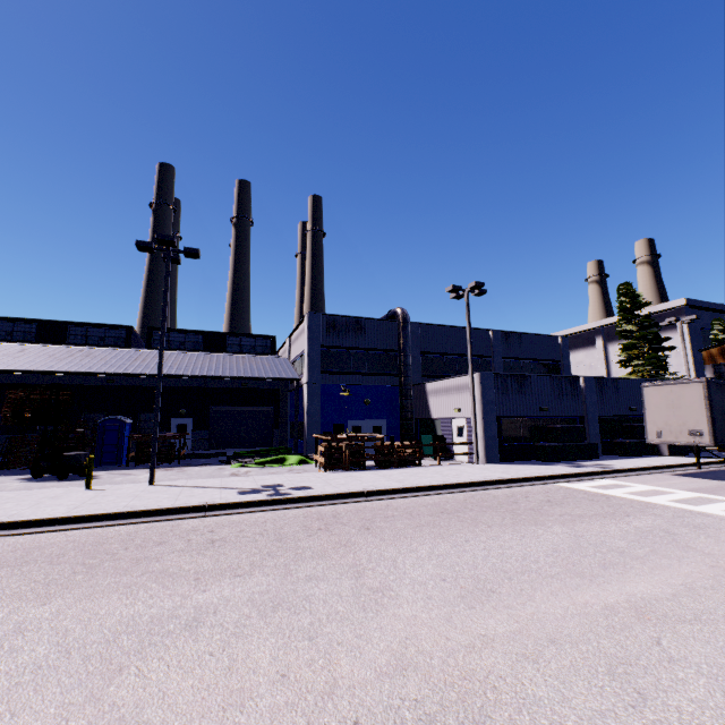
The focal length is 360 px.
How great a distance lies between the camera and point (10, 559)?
23.8 feet

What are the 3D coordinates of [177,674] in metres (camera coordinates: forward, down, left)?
(3.86, 3.32, 1.97)

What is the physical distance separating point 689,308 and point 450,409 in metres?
38.8

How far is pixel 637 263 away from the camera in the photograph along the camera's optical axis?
53375 millimetres

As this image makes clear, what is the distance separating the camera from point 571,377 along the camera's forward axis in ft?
75.4

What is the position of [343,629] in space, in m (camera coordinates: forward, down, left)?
(4.66, 3.43, 0.24)

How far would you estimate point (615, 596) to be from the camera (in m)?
5.43

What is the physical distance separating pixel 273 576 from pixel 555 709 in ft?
14.7

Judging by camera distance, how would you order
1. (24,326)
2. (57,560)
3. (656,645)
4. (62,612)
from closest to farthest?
(656,645) → (62,612) → (57,560) → (24,326)

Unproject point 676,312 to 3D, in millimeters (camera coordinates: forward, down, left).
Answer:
(42500, -5910, -36855)

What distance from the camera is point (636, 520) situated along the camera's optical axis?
370 inches

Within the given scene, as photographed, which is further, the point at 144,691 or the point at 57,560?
the point at 57,560

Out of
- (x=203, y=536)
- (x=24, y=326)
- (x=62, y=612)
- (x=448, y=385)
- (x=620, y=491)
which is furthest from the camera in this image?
(x=24, y=326)

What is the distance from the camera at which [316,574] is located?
6.32m

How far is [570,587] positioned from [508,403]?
52.6 ft

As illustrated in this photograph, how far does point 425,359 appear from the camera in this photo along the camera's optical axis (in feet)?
94.6

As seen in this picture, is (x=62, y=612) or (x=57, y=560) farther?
(x=57, y=560)

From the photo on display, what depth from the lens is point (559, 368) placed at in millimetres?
33812

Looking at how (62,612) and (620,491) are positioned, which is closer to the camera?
(62,612)

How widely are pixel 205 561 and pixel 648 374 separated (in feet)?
115

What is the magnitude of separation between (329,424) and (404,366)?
22.6ft

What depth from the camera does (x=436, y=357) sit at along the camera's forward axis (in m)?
29.2

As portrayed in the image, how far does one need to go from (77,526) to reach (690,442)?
2222 centimetres
